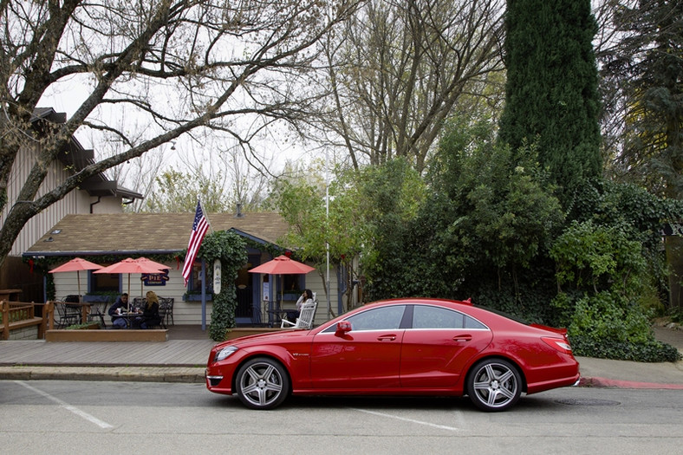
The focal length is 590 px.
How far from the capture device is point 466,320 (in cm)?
775

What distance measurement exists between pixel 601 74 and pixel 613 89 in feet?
2.18

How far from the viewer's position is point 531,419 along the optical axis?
7.24m

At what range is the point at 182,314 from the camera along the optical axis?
19.0 meters

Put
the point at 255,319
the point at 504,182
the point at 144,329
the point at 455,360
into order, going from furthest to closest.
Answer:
1. the point at 255,319
2. the point at 144,329
3. the point at 504,182
4. the point at 455,360

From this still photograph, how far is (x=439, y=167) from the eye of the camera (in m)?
14.1

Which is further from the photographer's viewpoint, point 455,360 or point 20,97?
point 20,97

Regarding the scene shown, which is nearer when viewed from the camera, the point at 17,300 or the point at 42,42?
the point at 42,42

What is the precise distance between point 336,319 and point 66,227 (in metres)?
15.9

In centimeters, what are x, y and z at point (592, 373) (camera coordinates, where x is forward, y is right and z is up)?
(1056, 446, -260)

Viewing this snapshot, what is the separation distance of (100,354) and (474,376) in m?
8.50

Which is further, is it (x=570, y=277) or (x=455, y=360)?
(x=570, y=277)

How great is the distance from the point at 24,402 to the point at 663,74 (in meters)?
20.6

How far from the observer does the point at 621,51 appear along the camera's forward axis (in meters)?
20.2

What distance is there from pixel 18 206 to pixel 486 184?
11.3 m

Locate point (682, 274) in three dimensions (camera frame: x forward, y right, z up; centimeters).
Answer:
(1950, 1119, -154)

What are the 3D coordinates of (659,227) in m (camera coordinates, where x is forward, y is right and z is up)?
(13.60, 7.27, 0.00)

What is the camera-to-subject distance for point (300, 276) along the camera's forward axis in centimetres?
1856

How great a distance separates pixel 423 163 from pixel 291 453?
1970 cm

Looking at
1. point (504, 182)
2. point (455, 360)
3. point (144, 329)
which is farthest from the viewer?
point (144, 329)

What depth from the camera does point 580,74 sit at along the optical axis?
1438 cm

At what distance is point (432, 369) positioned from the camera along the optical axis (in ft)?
24.7

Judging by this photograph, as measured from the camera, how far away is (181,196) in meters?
39.8
